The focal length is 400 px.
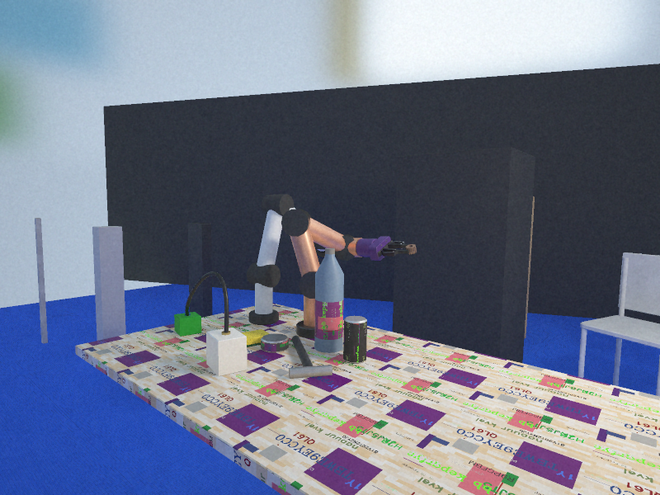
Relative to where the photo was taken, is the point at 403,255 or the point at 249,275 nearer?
the point at 249,275

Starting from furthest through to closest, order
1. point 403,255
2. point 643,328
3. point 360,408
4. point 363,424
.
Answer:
point 403,255
point 643,328
point 360,408
point 363,424

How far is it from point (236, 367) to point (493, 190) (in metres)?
1.950

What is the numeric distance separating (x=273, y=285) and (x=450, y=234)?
1.504 meters

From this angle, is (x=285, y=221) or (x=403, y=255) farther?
(x=403, y=255)

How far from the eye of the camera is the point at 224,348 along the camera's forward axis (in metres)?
1.031

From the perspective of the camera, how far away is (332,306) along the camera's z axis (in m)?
1.198

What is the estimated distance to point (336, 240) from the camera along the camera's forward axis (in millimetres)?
1441

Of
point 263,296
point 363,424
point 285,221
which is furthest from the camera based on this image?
point 263,296

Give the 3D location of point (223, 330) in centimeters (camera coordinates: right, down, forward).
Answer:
(-29.4, 22.8, 110.9)

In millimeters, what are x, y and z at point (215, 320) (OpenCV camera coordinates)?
(-437, 279, 1539)

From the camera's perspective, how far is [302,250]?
1.337 metres

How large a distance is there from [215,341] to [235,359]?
0.234ft

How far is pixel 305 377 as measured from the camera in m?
1.032

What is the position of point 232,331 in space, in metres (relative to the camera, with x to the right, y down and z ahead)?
(-0.268, 0.229, 1.103)

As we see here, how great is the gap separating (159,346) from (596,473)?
1.134 metres

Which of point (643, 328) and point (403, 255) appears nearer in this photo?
point (643, 328)

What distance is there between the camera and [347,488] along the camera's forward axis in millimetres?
624

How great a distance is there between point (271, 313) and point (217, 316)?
244mm

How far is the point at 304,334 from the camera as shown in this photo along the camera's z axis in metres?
1.342

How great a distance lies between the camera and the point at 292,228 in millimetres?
1317

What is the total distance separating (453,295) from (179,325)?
72.15 inches

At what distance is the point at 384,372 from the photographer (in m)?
1.072
